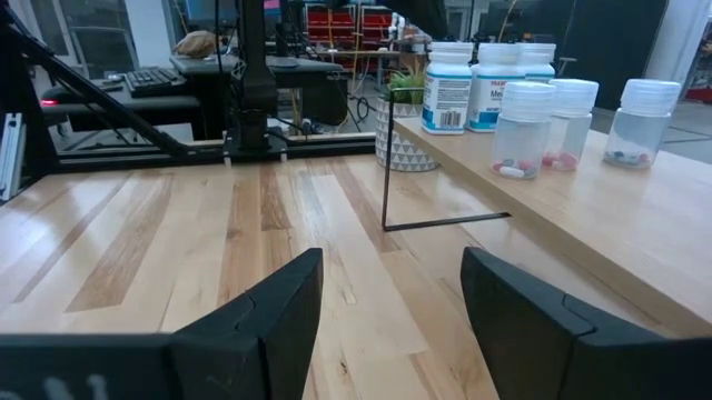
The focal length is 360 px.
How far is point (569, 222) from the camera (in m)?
0.192
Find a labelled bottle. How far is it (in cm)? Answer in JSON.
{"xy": [495, 70], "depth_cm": 36.1}
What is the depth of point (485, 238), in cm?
46.3
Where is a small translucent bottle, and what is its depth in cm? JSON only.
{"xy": [574, 99], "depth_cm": 25.0}
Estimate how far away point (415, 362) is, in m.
0.287
